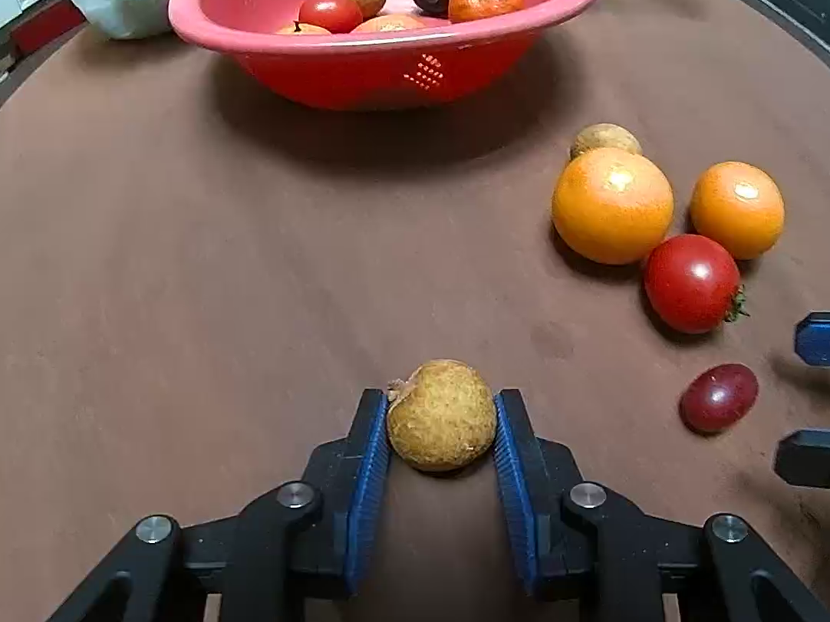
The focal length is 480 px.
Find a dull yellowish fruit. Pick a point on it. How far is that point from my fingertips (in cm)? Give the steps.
Where the fingertips would meet: pixel (439, 410), depth ~ 13.1 cm
Dull yellowish fruit: pixel (439, 415), depth ~ 10.5 cm
Ahead = object depth - fingertip depth = 10.5 - 13.1 = -2.6 cm
Right of the fingertips ~ 0.0 cm
Down from the fingertips ~ -0.6 cm
Straight-line distance = sqrt(ahead**2 + right**2 + down**2) = sqrt((-2.6)**2 + 0.0**2 + (-0.6)**2) = 2.7 cm
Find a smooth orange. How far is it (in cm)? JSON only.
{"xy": [610, 196], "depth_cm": 13.1}
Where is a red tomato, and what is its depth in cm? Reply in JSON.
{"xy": [691, 280], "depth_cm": 12.6}
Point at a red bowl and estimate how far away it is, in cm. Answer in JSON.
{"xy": [231, 6], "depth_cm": 18.9}
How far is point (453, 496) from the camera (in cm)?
11.8
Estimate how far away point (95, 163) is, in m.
0.183
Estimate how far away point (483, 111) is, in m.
0.197
